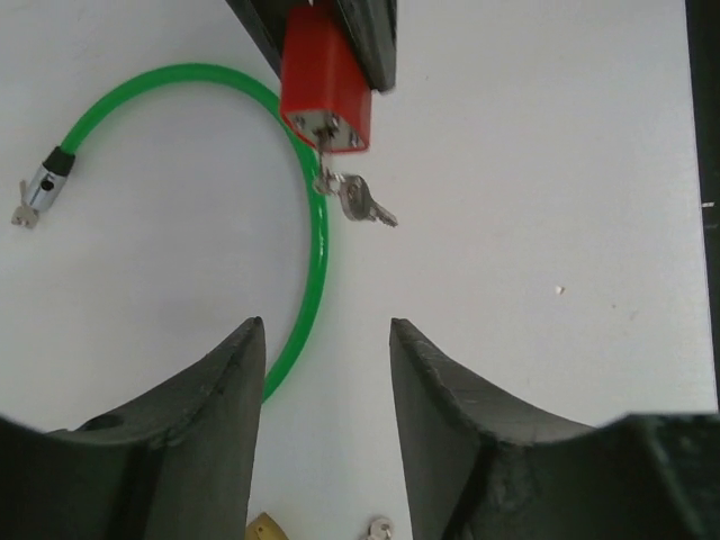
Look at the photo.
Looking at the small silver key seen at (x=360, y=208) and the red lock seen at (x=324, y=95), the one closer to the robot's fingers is the small silver key.
